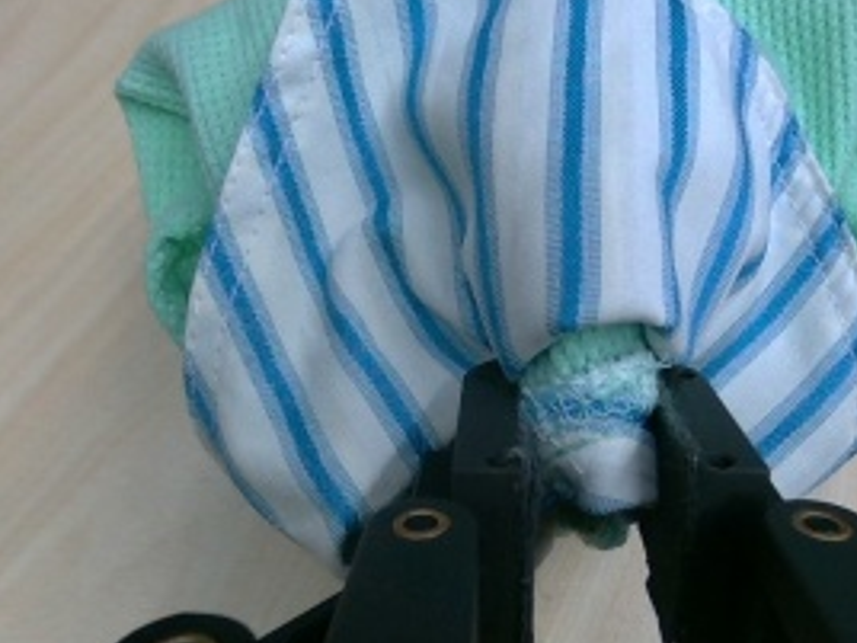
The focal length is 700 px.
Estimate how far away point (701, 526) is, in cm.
7.7
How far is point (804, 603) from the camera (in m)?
0.062
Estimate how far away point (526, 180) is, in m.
0.087
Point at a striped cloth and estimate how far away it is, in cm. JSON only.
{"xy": [526, 174], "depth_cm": 8.6}
